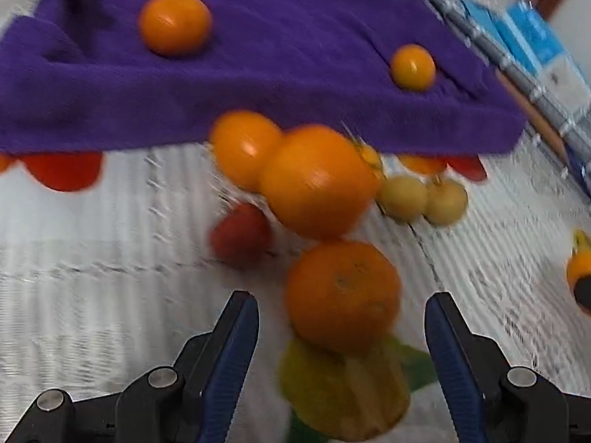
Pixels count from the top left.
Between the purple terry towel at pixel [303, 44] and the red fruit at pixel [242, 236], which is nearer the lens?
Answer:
the red fruit
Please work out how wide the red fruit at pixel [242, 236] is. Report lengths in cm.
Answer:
2.3 centimetres
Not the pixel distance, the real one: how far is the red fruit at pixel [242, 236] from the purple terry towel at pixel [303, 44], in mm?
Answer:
184 millimetres
